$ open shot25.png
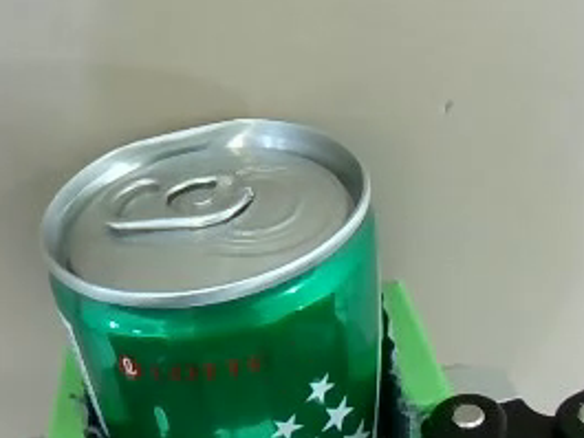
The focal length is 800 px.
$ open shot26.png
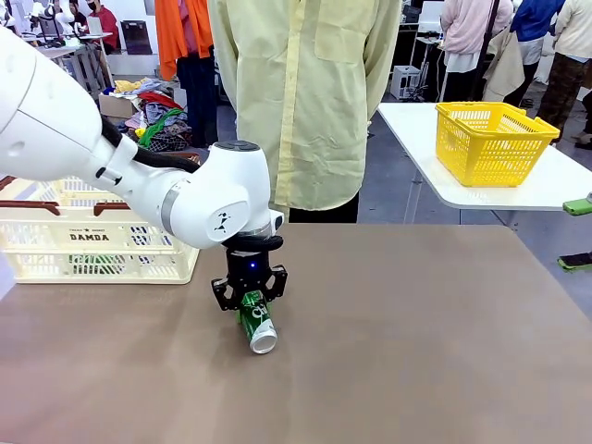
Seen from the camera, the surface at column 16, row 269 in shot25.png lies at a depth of 15.4 centimetres.
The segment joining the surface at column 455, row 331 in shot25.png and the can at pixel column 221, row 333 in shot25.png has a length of 8.6 centimetres.
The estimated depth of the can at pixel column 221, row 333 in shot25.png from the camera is 10.7 centimetres.
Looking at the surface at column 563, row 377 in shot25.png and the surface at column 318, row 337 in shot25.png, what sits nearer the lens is the surface at column 318, row 337 in shot25.png.
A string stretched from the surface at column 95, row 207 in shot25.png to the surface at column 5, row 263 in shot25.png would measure 4.1 centimetres.
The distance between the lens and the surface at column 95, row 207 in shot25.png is 12.3 centimetres.
